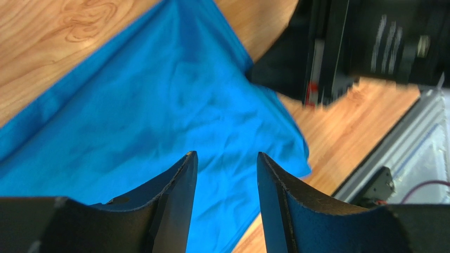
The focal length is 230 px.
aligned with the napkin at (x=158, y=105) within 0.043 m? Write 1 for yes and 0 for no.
0

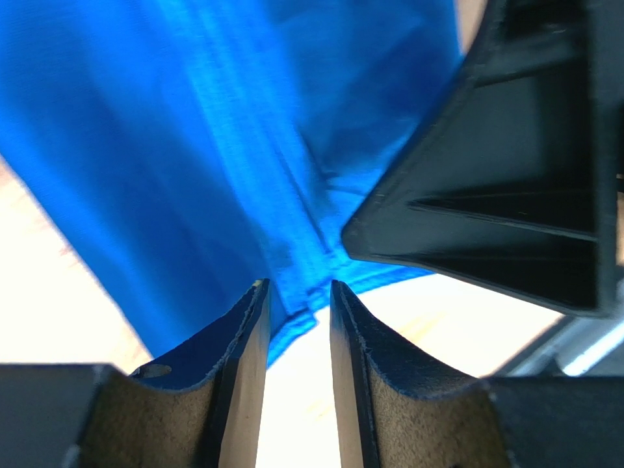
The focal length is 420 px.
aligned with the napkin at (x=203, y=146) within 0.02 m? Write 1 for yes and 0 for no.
0

